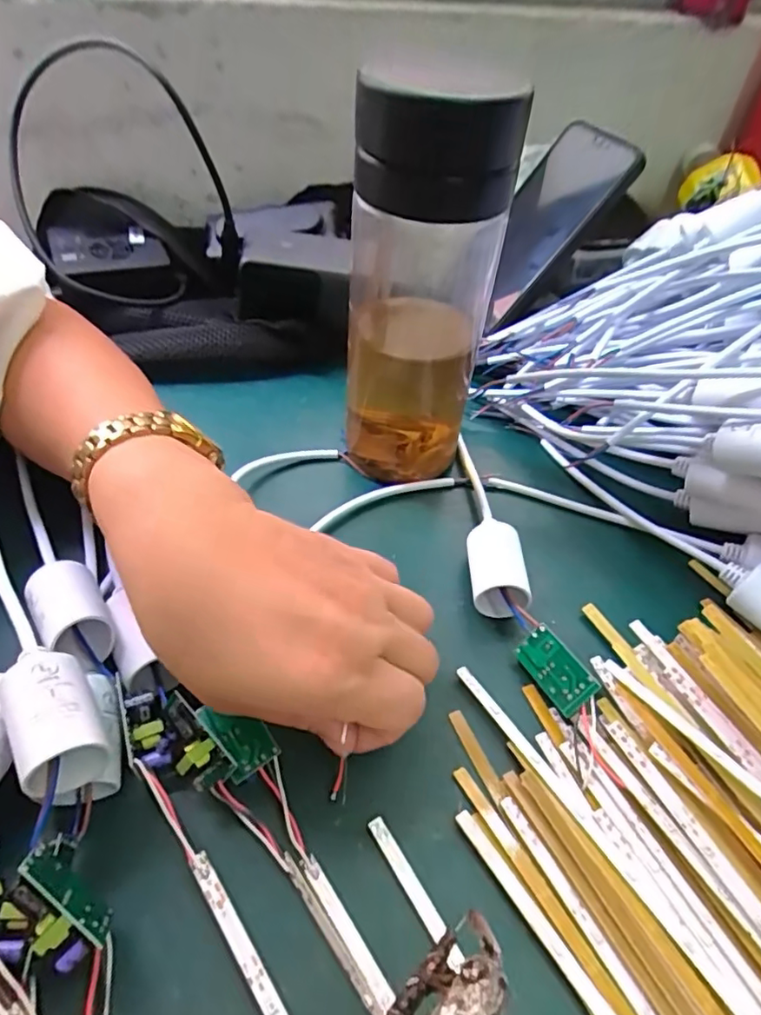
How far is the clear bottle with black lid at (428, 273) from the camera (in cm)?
30.2
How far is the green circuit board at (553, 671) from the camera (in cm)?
26.3
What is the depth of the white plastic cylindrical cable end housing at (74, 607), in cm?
24.9
